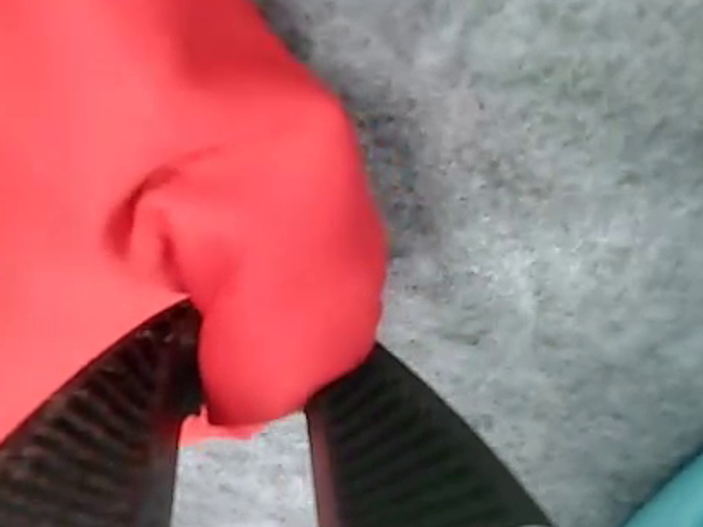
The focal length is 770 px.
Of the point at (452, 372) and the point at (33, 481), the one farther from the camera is the point at (452, 372).
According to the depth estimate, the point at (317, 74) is 11.8cm from the camera.
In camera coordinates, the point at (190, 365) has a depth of 12.1cm.
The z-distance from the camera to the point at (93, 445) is 9.6cm.
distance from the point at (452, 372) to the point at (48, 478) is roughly 8.6cm
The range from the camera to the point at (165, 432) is 10.5cm.
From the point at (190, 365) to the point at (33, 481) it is 3.5cm.
